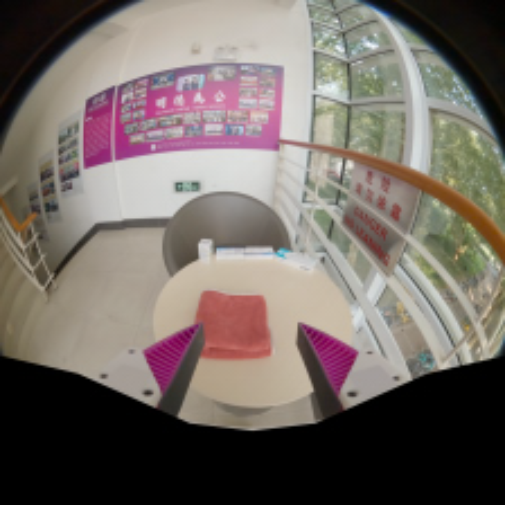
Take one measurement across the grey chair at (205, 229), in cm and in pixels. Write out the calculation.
Actual span ≈ 75.3 cm
Opposite edges: (163, 240), (275, 213)
Span in the image = √((275 - 163)² + (240 - 213)²) = 115 px
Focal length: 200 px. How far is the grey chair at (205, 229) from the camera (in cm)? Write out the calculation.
Distance = focal length · actual span / span in the image = 200 · 75.3 / 115 = 131.0 cm
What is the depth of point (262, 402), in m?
0.324
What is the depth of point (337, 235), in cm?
288.0
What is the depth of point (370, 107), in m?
1.549
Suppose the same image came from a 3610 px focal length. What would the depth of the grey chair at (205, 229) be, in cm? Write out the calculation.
Distance = focal length · actual span / span in the image = 3610 · 75.3 / 115 = 2363.8 cm
